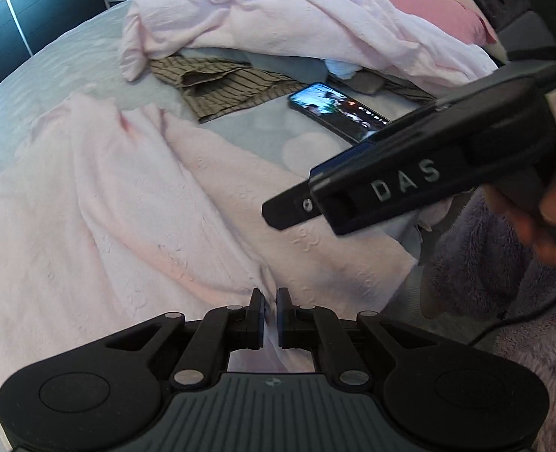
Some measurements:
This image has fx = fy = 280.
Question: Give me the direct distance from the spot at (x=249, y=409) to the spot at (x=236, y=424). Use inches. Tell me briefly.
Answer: Close to 0.2 in.

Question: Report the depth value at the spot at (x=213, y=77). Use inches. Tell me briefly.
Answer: About 13.1 in from the camera.

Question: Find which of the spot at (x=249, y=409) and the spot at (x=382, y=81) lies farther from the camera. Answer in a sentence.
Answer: It would be the spot at (x=382, y=81).

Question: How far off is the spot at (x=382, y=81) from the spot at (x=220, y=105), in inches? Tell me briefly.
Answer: Roughly 8.4 in.

